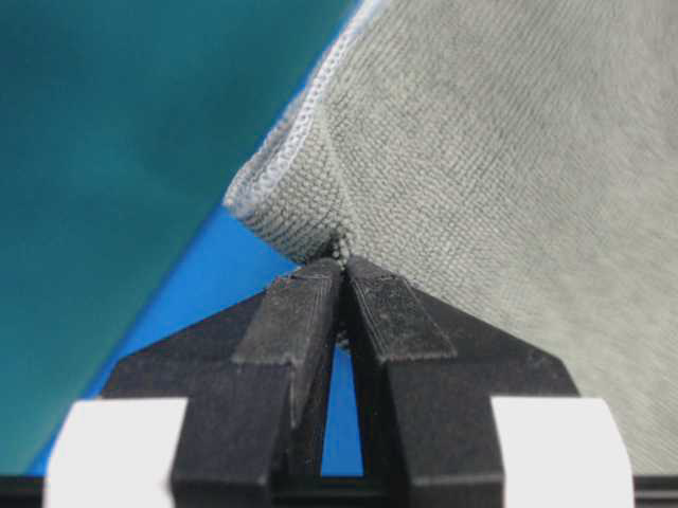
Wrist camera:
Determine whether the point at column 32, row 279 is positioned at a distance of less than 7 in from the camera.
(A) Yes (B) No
(B)
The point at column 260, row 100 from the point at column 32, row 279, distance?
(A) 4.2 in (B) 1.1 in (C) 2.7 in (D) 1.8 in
(A)
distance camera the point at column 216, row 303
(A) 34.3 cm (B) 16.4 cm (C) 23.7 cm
(C)
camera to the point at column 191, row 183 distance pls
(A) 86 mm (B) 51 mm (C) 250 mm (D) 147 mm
(C)
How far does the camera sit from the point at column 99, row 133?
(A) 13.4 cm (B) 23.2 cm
(B)
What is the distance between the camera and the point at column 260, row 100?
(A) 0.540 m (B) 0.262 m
(B)
